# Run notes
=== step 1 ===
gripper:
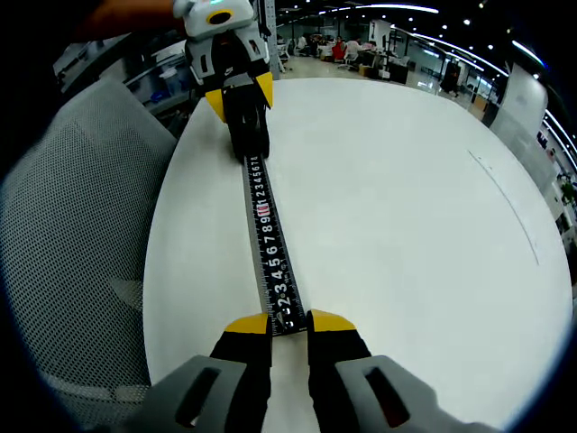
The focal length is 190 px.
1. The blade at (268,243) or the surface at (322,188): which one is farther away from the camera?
the surface at (322,188)
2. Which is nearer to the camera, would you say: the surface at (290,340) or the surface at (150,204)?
the surface at (290,340)
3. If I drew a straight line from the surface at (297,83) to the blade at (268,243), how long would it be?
50.0 cm
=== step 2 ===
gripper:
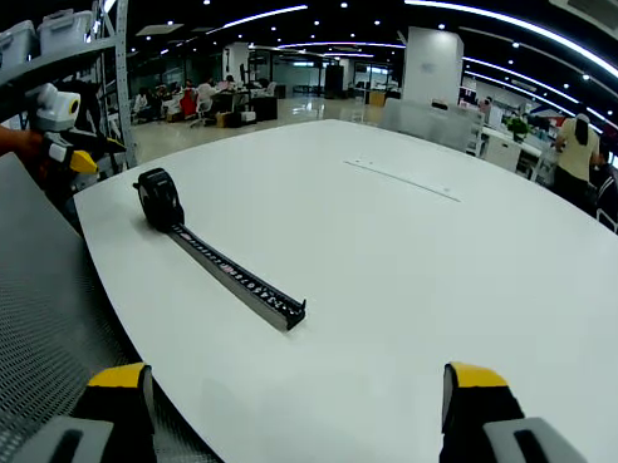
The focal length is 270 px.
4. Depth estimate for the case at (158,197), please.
33.4 cm
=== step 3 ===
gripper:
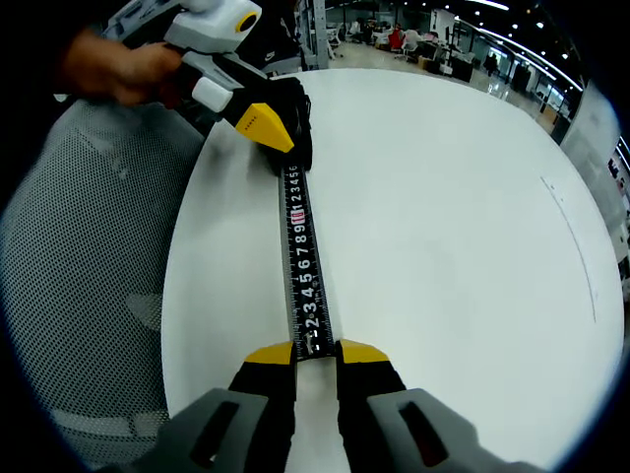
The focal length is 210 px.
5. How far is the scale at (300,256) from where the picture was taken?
13.6 cm
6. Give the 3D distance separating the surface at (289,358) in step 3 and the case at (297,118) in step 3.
17.4 cm
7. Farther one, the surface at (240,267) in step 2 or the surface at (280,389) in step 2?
the surface at (240,267) in step 2
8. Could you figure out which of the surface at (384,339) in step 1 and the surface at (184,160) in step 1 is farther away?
the surface at (184,160) in step 1
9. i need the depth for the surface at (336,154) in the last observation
21.1 cm
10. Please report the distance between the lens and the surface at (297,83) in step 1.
43.1 cm
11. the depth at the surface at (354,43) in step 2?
500.6 cm
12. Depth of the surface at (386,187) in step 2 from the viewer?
53.3 cm
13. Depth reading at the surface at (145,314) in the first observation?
12.1 cm
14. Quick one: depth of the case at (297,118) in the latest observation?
15.4 cm
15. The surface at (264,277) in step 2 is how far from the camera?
28.8 cm
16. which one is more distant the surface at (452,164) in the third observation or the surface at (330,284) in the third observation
the surface at (452,164) in the third observation
